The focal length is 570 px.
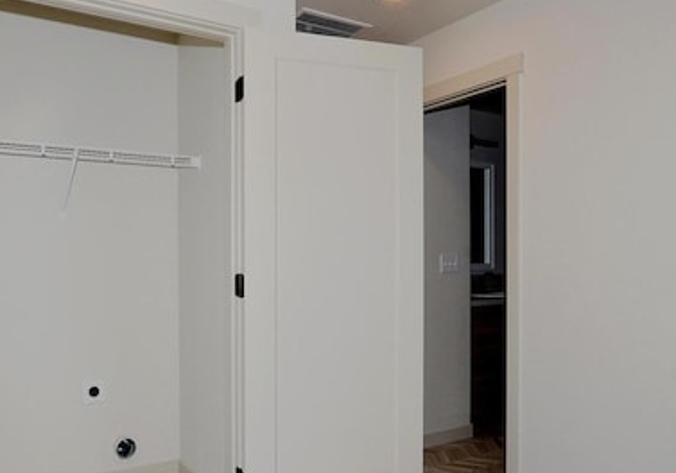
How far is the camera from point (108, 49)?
2998 mm

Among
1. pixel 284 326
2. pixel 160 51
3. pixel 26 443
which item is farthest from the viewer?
pixel 160 51

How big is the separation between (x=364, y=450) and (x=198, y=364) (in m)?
1.05

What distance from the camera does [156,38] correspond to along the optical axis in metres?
3.16

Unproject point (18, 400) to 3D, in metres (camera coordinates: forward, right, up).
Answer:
(2.64, -1.60, -0.82)

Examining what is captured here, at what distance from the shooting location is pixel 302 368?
89.4 inches

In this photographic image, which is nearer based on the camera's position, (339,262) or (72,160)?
(339,262)

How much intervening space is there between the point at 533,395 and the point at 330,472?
1160 millimetres

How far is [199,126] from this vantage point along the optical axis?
9.76 ft

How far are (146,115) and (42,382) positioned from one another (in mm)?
1541

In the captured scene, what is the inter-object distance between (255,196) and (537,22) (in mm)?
1709

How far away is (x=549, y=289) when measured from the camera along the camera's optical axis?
9.46 ft

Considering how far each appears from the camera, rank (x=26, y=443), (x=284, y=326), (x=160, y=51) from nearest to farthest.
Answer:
(x=284, y=326)
(x=26, y=443)
(x=160, y=51)

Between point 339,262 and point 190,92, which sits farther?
point 190,92

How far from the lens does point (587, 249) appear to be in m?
2.73

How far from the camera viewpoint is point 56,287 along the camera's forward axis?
2780 millimetres

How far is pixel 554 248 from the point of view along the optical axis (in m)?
2.87

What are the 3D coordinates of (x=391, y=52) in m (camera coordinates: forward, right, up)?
(2.52, 0.21, 0.77)

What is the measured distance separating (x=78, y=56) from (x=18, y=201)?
32.8 inches

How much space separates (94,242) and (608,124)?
250 centimetres

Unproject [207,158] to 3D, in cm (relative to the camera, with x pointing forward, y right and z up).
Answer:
(291, -68, 40)

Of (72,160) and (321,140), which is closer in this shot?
(321,140)

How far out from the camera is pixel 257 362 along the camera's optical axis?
2.18m
